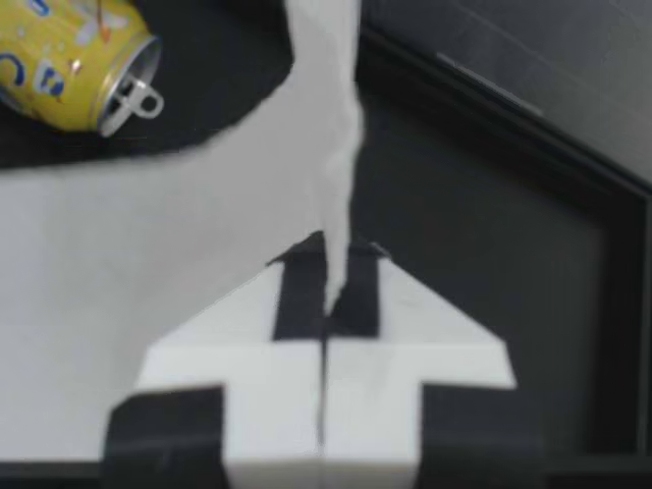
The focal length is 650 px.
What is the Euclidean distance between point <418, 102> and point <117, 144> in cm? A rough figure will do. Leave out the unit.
20
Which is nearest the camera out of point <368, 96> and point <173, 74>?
point <173, 74>
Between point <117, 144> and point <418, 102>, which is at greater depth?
point <418, 102>
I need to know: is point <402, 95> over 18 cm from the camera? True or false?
true
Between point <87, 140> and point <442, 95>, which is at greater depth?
point <442, 95>
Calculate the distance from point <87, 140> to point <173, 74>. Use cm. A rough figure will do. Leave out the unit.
7
